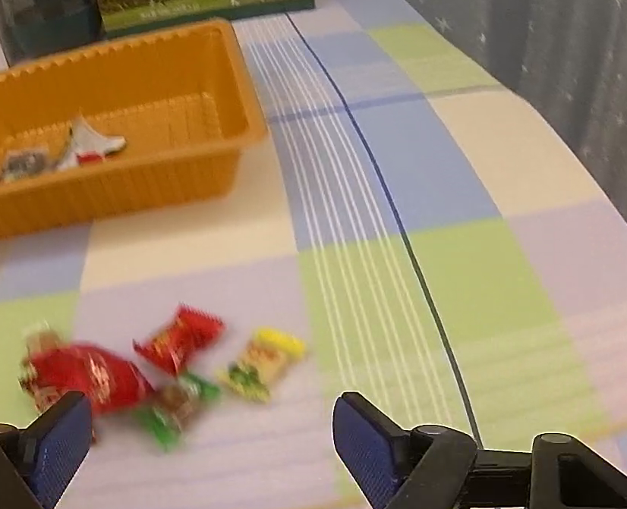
the big red wrapper at <93, 376> further from lens than the spot at <559, 261>
Write 1 for yes and 0 for no.
Answer:
0
What depth would a depth sensor at the camera report for the smaller red candy at <178, 338>? No need to be exact.
Answer:
30 cm
depth from camera for the spot at <364, 422>
No need to be exact.
Answer:
11 cm
Tell which is farther away: the spot at <466, 362> or the spot at <602, 487>.
Answer:
the spot at <466, 362>
How big is the depth gap between the spot at <340, 68> and the spot at <346, 385>? No need to be exact.
Answer:
27 cm
